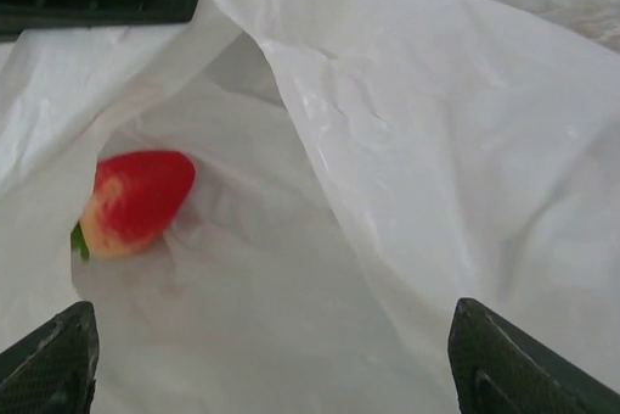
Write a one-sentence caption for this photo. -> A single strawberry rests on a crumpled white plastic sheet in front of a gripper.
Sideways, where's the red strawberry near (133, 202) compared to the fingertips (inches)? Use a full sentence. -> With respect to the gripper tips, the lateral displacement of the red strawberry near (133, 202) is 3.1 inches to the left.
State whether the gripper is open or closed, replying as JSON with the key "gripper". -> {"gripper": "open"}
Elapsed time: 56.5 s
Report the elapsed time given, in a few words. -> 56.5 s
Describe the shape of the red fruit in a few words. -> Rounded cone, tapering to a blunt tip
